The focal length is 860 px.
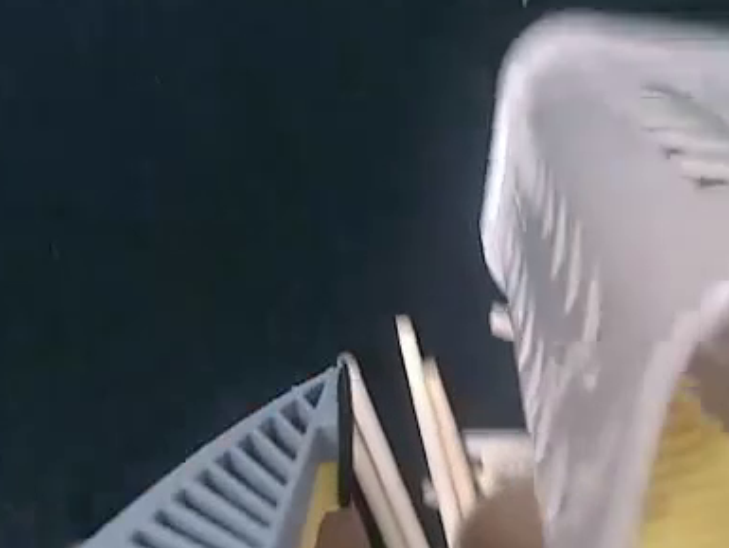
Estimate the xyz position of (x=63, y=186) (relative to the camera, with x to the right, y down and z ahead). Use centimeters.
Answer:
(-8.2, -2.4, 24.6)

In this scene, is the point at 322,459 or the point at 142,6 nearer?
the point at 322,459

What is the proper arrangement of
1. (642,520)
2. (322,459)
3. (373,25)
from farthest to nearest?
(373,25) > (322,459) > (642,520)

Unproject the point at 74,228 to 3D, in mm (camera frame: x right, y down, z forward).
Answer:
(-79, -13, 246)

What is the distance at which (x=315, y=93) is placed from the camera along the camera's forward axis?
0.787 ft

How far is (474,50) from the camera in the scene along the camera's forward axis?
0.236 meters

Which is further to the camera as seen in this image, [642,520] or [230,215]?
[230,215]

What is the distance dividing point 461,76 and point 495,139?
0.064 ft

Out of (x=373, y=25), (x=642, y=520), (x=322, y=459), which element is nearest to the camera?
(x=642, y=520)

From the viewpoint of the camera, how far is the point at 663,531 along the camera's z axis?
0.293 ft

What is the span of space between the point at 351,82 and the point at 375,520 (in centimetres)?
12.3

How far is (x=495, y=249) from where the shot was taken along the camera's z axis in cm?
23.1

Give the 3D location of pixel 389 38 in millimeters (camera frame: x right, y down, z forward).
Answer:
(7, -65, 237)

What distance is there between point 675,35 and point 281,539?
189mm

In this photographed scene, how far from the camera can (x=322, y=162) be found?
0.790ft

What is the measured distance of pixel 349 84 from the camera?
0.784ft

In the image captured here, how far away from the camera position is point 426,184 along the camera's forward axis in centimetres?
23.8

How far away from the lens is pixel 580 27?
0.233 metres

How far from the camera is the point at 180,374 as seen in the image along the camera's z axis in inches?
9.66

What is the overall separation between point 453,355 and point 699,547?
6.10 inches

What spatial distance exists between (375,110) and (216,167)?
4.7cm

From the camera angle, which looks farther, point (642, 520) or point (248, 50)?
point (248, 50)
